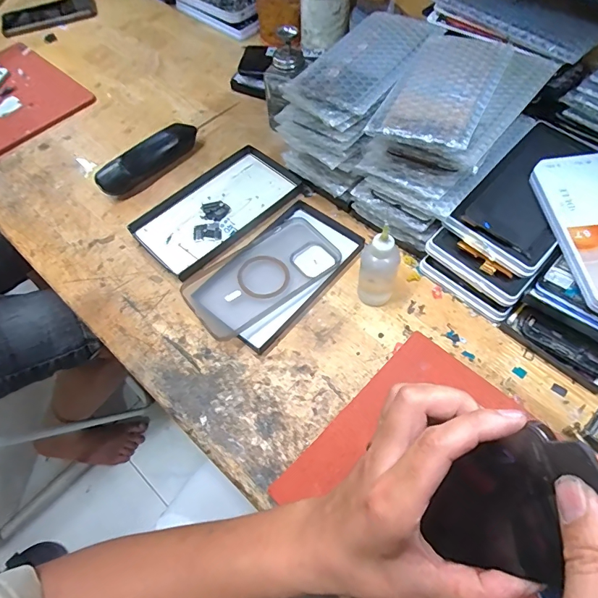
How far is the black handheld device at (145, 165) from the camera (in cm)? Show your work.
Edge pixels: (101, 190), (195, 127)
True size ≈ 14.6 cm
Apparent size = √((195 − 101)² + (190 − 127)²) = 113 px
Focal length ≈ 410 px
Depth = focal length × true size / apparent size = 410 × 14.6 / 113 = 53.0 cm
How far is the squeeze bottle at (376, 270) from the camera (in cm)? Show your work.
Edge pixels: (387, 224), (367, 305)
True size ≈ 7.9 cm
Apparent size = √((387 − 367)² + (305 − 224)²) = 83 px
Depth = focal length × true size / apparent size = 410 × 7.9 / 83 = 39.0 cm
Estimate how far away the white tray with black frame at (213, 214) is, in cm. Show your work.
Edge pixels: (151, 256), (275, 162)
True size ≈ 19.1 cm
Apparent size = √((275 − 151)² + (256 − 162)²) = 156 px
Depth = focal length × true size / apparent size = 410 × 19.1 / 156 = 50.2 cm
